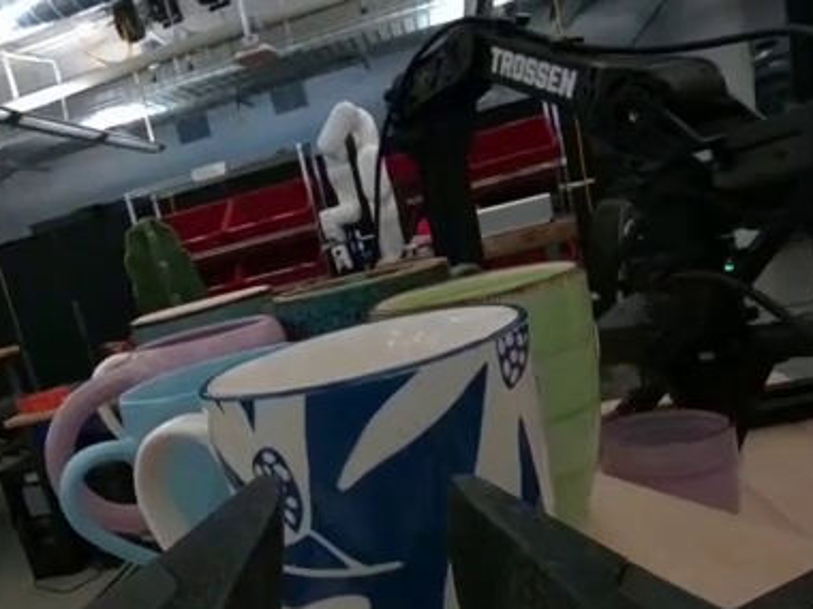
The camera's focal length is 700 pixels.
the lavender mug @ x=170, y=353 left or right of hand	Left.
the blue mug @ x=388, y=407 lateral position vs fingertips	0.2 in right.
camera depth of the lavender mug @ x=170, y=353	13.2 in.
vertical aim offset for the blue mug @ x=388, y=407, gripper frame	0.2 in up.
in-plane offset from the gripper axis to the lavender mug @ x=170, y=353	3.2 in left; 1.6 in down.
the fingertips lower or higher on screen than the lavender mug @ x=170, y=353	Lower.
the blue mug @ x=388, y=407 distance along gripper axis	1.3 in.
